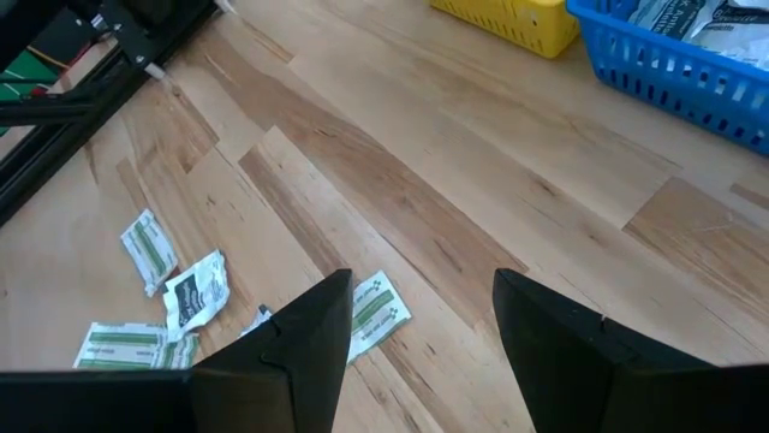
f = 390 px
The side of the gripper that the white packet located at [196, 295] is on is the left.
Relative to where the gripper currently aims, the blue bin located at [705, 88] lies 4.9 in right and 1.9 in up.
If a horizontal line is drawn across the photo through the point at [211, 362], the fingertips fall above it.
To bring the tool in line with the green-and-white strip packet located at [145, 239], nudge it left.
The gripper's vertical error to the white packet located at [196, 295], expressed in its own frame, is 3.8 in down.
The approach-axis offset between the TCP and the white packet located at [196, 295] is 5.7 in.
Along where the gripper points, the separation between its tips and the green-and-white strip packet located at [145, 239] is 8.2 in.
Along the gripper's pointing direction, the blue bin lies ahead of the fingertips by 3.1 in.
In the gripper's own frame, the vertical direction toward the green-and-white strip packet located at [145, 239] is down.
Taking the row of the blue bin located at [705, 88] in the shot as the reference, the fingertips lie below it.
